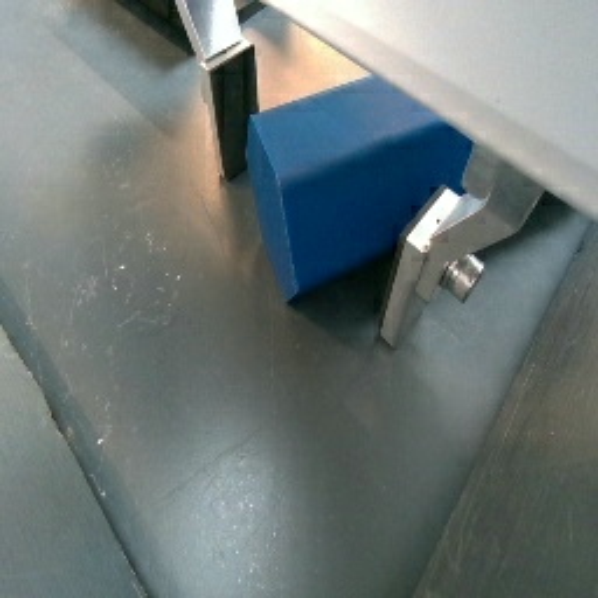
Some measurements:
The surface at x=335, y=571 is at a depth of 9.9 cm.
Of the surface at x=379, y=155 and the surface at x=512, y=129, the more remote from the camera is the surface at x=379, y=155.
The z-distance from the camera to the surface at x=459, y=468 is 11.0 cm.
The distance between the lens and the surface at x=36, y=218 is 16.0 cm.
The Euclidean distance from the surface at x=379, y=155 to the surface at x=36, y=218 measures 14.8 cm.
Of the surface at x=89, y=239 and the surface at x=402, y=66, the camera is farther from the surface at x=89, y=239.
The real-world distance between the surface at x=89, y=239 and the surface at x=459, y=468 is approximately 15.4 cm.
